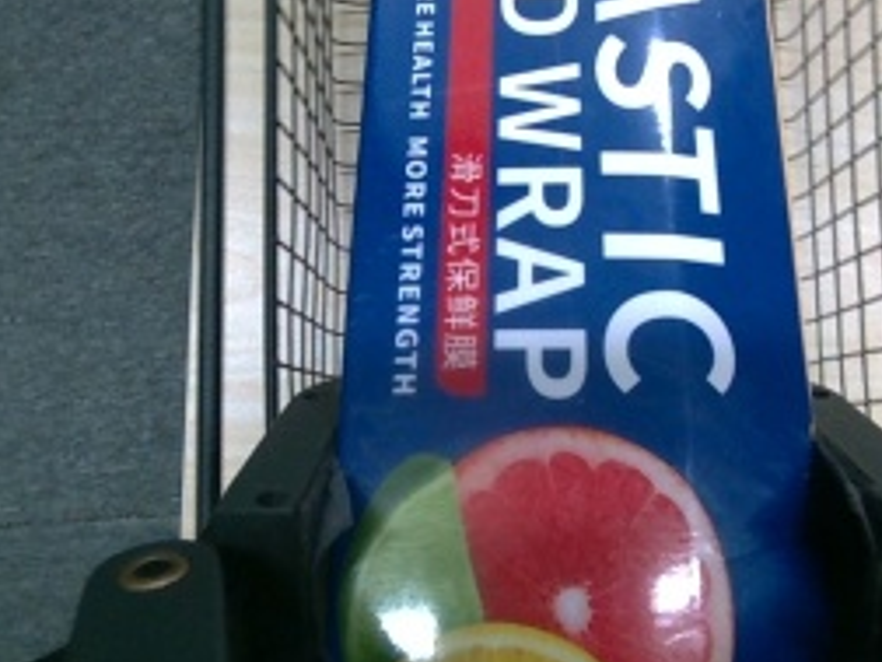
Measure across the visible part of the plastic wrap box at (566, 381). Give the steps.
Physical size: about 5.1 cm
Endpoints: (344, 381), (806, 381)
Size in the image = 806 - 344 = 462 px
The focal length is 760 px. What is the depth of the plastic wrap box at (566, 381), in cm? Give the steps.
Distance = focal length * physical size / size in the image = 760 * 5.1 / 462 = 8.4 cm
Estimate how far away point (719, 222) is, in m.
0.088
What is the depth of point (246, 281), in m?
0.236
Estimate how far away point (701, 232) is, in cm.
8.7
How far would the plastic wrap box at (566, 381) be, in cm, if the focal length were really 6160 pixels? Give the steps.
Distance = focal length * physical size / size in the image = 6160 * 5.1 / 462 = 68.0 cm
